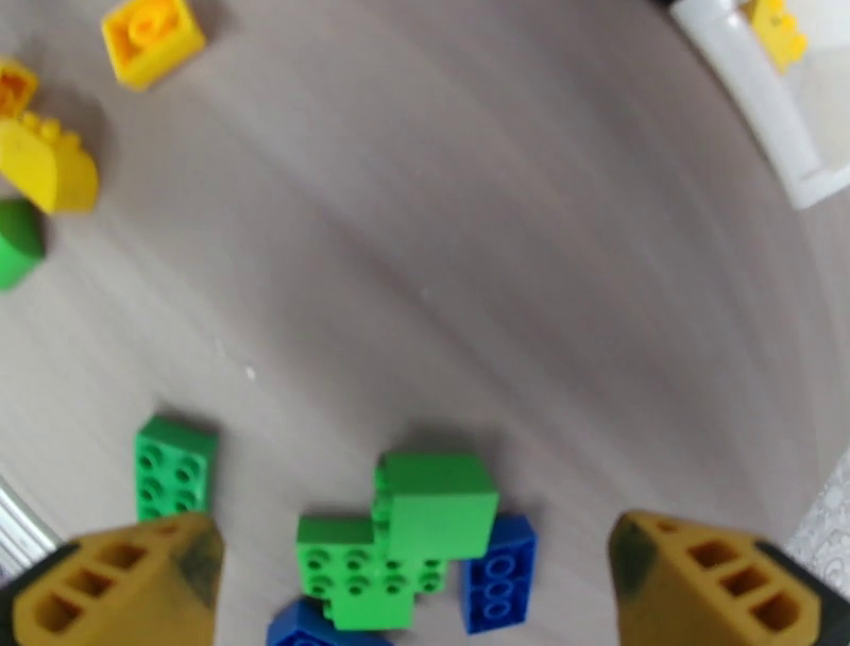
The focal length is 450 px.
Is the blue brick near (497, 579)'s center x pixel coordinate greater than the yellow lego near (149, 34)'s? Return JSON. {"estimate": "yes"}
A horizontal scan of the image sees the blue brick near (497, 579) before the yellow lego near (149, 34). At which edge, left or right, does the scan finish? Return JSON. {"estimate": "left"}
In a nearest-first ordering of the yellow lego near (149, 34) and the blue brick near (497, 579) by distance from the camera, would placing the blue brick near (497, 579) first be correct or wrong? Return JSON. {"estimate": "wrong"}
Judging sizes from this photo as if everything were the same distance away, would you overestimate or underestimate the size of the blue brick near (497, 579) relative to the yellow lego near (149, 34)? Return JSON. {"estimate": "underestimate"}
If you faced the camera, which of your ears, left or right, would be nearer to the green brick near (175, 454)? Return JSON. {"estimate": "right"}
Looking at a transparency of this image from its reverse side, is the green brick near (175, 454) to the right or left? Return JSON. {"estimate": "right"}
